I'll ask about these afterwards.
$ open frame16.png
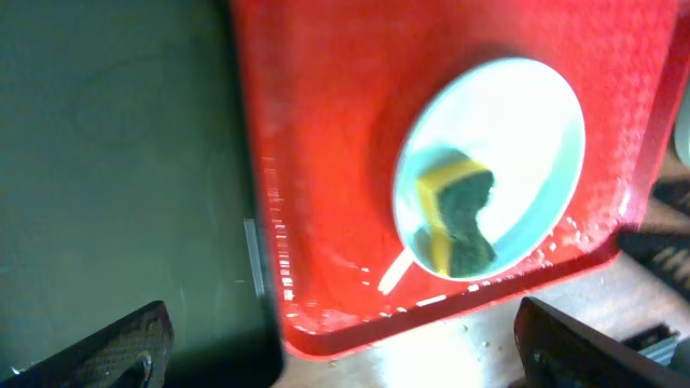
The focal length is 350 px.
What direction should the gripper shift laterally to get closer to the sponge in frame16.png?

right

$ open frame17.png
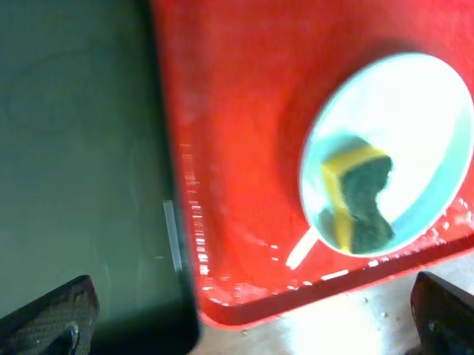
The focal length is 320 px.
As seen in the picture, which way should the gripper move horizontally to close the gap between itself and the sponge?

right

